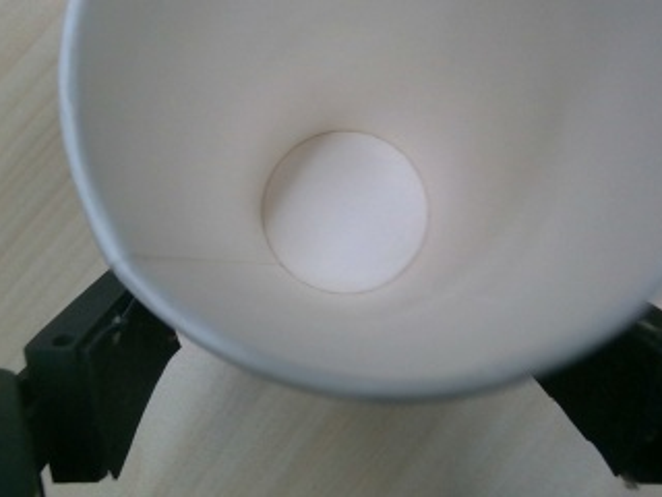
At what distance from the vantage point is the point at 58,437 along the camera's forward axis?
0.211 ft

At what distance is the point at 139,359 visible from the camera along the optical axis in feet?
0.252

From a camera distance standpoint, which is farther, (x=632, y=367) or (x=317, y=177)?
(x=317, y=177)

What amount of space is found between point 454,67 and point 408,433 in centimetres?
11.9

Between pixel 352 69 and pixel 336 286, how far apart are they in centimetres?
7.4

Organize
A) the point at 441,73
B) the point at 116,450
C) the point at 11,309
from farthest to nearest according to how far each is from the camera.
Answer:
the point at 11,309, the point at 441,73, the point at 116,450

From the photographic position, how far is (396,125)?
0.513 ft

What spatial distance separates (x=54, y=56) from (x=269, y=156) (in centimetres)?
9.6

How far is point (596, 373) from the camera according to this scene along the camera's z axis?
7.9 cm

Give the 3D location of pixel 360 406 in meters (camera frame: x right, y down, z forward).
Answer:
(0.010, 0.056, 0.160)

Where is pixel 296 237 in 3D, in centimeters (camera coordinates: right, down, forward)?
(-1.3, -0.4, 16.5)

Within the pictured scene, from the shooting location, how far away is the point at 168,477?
15.4cm

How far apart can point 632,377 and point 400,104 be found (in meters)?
0.100

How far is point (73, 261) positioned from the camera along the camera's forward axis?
0.159 meters

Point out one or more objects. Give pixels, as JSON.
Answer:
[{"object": "cup", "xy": [483, 156]}]

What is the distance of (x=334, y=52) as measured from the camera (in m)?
0.119

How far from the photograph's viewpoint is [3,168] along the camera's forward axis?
0.529 feet

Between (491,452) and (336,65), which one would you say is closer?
(336,65)
